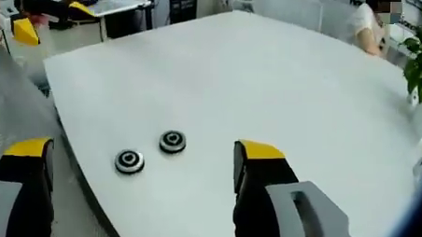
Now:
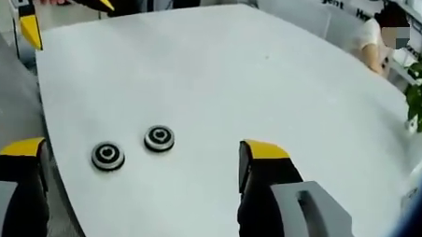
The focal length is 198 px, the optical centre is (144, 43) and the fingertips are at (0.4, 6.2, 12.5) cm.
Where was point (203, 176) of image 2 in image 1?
[215, 170]
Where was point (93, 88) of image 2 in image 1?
[107, 103]
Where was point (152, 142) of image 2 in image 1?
[167, 145]
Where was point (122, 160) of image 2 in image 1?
[142, 164]
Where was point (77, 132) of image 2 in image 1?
[99, 142]
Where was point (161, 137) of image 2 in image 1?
[174, 140]
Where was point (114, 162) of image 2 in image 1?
[135, 165]
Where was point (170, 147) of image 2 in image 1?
[183, 148]
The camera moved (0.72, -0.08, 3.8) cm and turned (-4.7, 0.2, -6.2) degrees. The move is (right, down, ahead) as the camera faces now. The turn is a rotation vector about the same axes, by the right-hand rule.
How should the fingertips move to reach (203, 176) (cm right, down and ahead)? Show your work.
Same point in image 1: (215, 170)
Lens distortion: significant, but it mostly cancels in the depth
Without the rotation = (215, 170) rotated by (4.7, -0.2, 6.2) degrees = (198, 154)
Disparity in y = 154 - 176 = -22 px
Pixels from centre = 154 - 43 = 111 px
Depth = (focal length * move down - pixels from centre * move ahead) / disparity = (198 * (-0.08) - 111 * 3.8) / (-22) = (-15.84 - 421.8) / (-22) = -437.64 / (-22) = 19.9 cm
Right of the camera ≈ 7.3 cm
Down from the camera ≈ 16.7 cm
From the fingertips = (right, down, depth) - fingertips = (7.3, 16.7, 19.9) - (0.4, 6.2, 12.5) = (6.9, 10.5, 7.4) cm
If I closed now, would that point be between the fingertips? no
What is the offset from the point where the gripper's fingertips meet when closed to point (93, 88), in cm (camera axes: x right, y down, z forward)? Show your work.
Same point in image 1: (107, 103)
Lens distortion: small
Without the rotation = (107, 103) rotated by (4.7, -0.2, 6.2) degrees = (102, 81)
Disparity in x = 102 - 93 = 9 px, too small to triangulate
Estimated depth ≈ 36.4 cm
Right of the camera ≈ -9.8 cm
Down from the camera ≈ 8.5 cm
From the fingertips = (right, down, depth) - fingertips = (-9.8, 8.5, 36.4) - (0.4, 6.2, 12.5) = (-10.2, 2.3, 23.9) cm
If I closed now, would that point be between the fingertips? no
